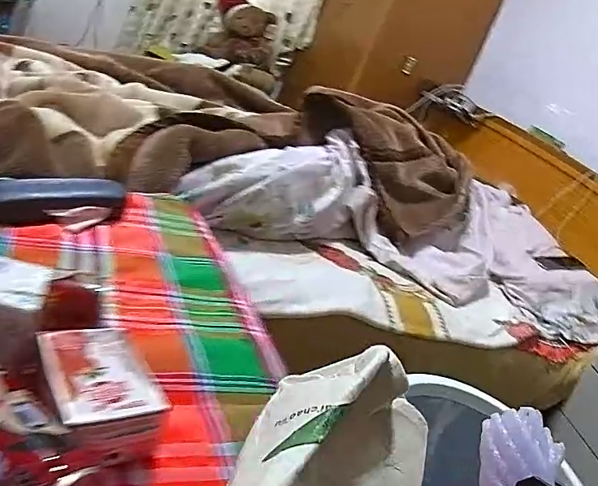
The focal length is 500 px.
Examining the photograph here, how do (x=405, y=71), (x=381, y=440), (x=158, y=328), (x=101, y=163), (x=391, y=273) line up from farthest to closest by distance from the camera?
1. (x=405, y=71)
2. (x=391, y=273)
3. (x=101, y=163)
4. (x=158, y=328)
5. (x=381, y=440)

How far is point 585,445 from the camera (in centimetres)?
95.3

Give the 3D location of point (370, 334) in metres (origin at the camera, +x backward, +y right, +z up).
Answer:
(-0.767, 0.112, -0.140)

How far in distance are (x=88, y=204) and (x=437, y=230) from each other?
85.1cm

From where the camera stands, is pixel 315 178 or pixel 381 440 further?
pixel 315 178

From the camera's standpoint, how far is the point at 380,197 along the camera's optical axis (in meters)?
1.050

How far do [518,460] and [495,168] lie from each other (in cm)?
188.6

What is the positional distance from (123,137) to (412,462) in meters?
0.740

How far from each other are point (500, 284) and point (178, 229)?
0.979 m

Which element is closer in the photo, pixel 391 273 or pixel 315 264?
pixel 315 264

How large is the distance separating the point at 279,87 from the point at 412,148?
172.7 centimetres

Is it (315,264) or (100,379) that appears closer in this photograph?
(100,379)

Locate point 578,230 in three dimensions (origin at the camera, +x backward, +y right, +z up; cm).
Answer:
(-147.9, 91.9, 10.1)

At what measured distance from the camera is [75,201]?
1.367 ft

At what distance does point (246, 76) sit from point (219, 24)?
399 millimetres

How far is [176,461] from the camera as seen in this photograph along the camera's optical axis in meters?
0.233

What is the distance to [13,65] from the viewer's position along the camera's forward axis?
1.274 meters

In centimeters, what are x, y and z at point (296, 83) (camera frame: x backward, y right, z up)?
(-265.0, 0.1, 88.5)

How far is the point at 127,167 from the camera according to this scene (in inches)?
25.10

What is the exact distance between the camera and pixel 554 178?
163.1 cm

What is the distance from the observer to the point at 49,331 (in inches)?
9.33

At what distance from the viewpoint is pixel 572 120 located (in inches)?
66.96

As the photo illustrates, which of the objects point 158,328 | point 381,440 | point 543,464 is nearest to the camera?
point 381,440
